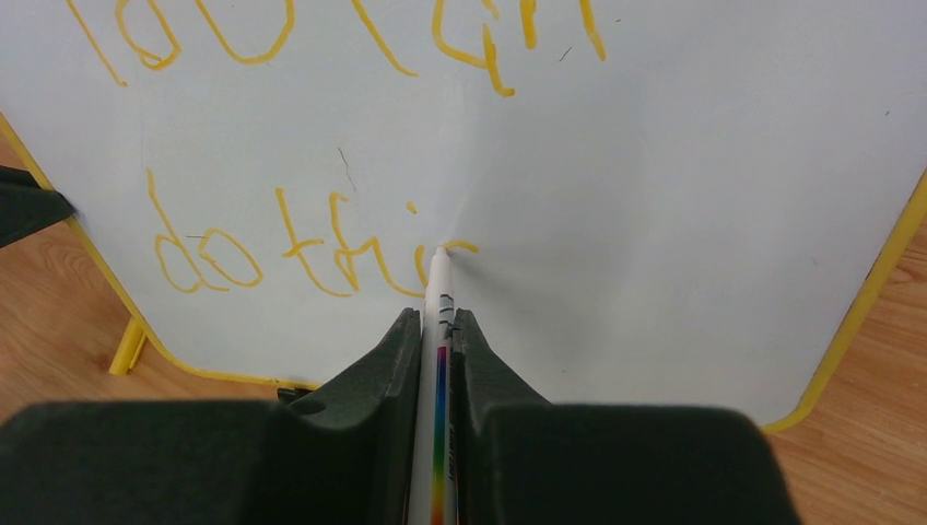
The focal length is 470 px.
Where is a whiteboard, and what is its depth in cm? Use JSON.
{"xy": [665, 150], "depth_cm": 14.7}
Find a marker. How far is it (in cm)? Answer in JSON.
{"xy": [433, 489], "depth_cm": 9.8}
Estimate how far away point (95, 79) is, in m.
0.176
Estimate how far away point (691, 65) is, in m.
0.131
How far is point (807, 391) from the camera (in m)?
0.199
